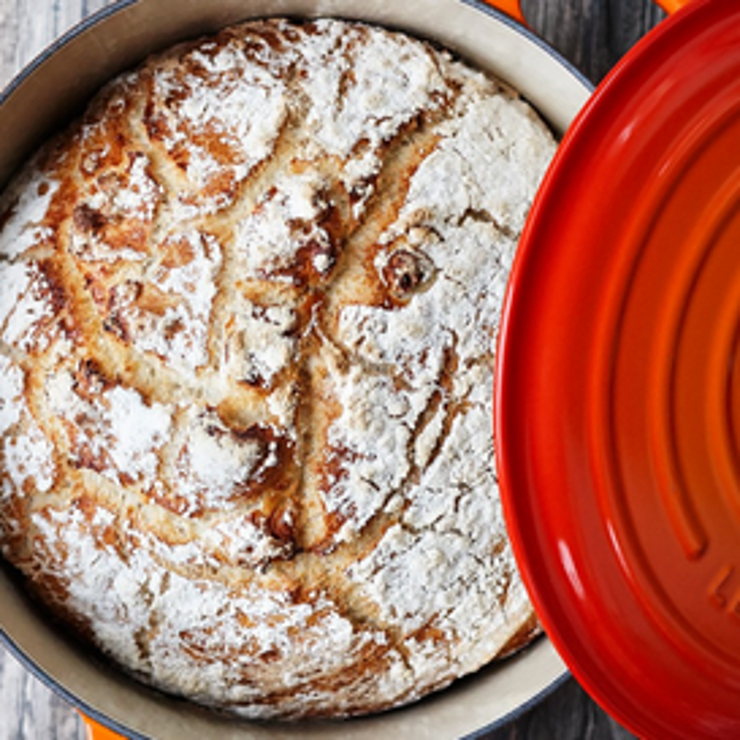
### What is the distance between the camera and the crusty bread crust near (264,367) (inches)?
approx. 18.8 inches

### does the camera sit more than 10 inches from the surface at (207,554)
Yes or no?
yes

### Estimate the distance from the camera to the surface at (307,416). Use inches.
approx. 19.1 inches

### distance camera the surface at (356,399)
Use inches.
approx. 19.0 inches

### How far away does the surface at (307,538) sit from the point where this was shot (inches)?
approx. 19.3 inches

